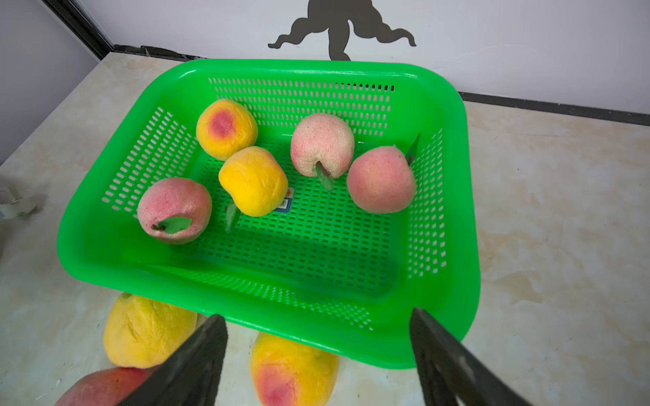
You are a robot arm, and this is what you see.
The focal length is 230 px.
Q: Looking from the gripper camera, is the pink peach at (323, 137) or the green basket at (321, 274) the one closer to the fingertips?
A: the green basket
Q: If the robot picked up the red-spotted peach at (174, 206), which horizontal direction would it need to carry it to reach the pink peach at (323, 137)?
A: right
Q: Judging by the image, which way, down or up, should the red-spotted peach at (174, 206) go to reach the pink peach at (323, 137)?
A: up
